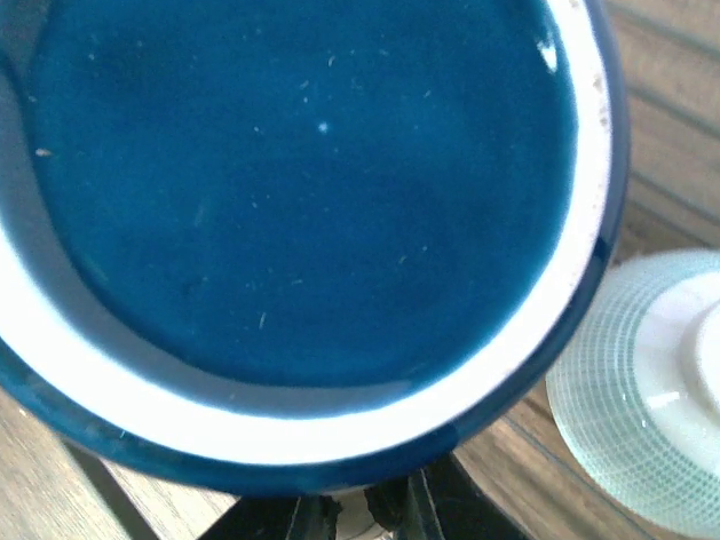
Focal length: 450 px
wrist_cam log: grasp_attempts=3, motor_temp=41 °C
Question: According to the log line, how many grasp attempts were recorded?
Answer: 3 attempts

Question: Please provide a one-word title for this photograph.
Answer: Crockery

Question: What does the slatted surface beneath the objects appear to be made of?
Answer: Wood

Question: Determine the additional camera distance of the spot at pixel (467, 469) over the bowl at (656, 397). In millimetres, please. Roughly is fine.
Answer: 61 millimetres

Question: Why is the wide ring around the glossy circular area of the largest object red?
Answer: The wide ring is white rather than red.

Question: Could you work out the distance between the spot at pixel (467, 469) and the spot at pixel (36, 442) in millimetres? Roughly is fine.
Answer: 230 millimetres

Question: Tell me if the spot at pixel (653, 193) is beyond 100 millimetres from the camera.
Answer: Yes

